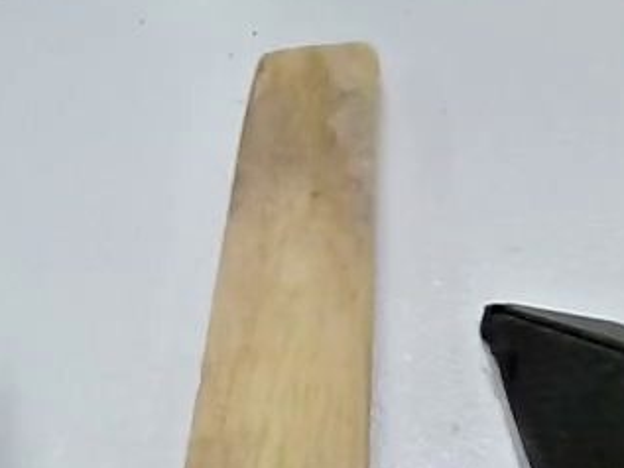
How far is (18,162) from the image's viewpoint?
0.420 feet

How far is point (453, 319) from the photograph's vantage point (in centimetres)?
10.2

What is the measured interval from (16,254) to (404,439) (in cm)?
8.3

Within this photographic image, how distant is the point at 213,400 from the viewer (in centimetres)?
8.5

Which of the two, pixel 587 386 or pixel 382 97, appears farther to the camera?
pixel 382 97

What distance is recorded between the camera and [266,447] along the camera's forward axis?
0.262 feet

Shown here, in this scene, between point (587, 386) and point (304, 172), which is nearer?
point (587, 386)

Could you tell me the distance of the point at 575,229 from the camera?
108mm

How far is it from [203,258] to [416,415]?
0.048 meters

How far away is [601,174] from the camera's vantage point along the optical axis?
0.374ft

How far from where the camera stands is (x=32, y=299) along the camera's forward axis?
109 millimetres

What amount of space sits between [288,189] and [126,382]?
4.4 centimetres

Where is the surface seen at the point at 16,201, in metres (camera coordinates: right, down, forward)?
(-0.063, -0.007, 0.122)

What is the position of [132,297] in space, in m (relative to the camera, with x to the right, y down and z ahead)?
(-0.034, 0.012, 0.108)

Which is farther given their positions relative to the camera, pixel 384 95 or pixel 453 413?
pixel 384 95

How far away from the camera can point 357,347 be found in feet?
0.296

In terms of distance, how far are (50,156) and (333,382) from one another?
84 mm

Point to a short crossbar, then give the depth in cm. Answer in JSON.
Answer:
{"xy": [282, 388], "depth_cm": 8.5}
